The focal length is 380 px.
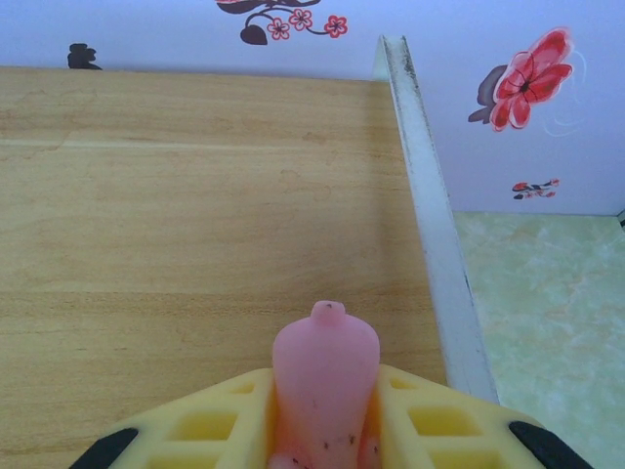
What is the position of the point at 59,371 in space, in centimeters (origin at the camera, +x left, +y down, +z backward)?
(7.7, 4.1, -11.3)

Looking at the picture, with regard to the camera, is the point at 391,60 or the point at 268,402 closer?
the point at 268,402

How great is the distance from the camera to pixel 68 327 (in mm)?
120

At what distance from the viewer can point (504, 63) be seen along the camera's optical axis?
381 mm

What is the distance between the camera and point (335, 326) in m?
0.082

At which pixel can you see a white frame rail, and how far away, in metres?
(430, 215), 0.122 metres

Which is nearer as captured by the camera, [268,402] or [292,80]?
[268,402]

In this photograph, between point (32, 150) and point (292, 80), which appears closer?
point (32, 150)

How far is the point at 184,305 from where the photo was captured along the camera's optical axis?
0.416ft

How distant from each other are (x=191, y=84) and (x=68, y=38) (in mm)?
265

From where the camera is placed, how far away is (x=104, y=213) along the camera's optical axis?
5.70 inches

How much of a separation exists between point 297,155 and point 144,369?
0.102 metres

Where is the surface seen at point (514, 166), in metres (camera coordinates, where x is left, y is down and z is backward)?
(-0.265, -0.092, -0.504)

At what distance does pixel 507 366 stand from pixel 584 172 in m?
0.286

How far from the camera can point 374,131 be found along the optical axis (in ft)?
0.586

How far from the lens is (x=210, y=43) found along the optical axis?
1.191 ft

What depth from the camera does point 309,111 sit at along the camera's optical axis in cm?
18.3

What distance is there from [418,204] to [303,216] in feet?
0.150
